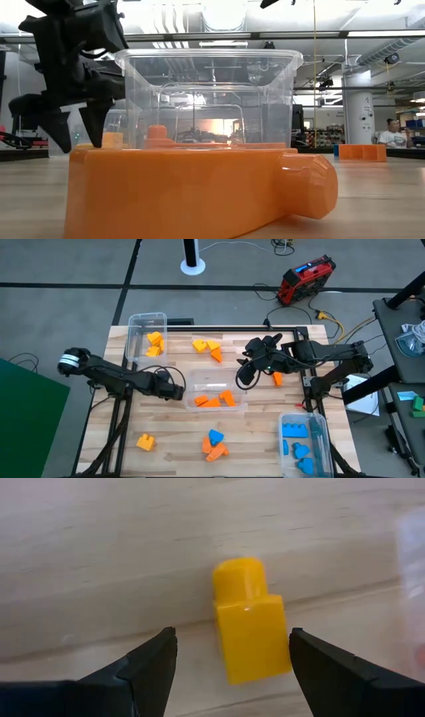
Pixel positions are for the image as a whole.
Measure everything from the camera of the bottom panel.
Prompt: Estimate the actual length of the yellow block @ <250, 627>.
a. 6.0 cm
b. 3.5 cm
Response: a

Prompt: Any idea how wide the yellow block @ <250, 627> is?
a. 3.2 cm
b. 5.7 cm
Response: a

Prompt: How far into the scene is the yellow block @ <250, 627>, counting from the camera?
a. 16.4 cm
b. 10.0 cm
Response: b

